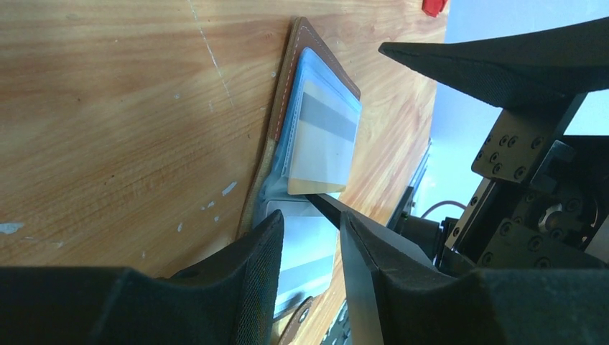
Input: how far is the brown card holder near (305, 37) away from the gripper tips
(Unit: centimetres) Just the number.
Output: 8.4
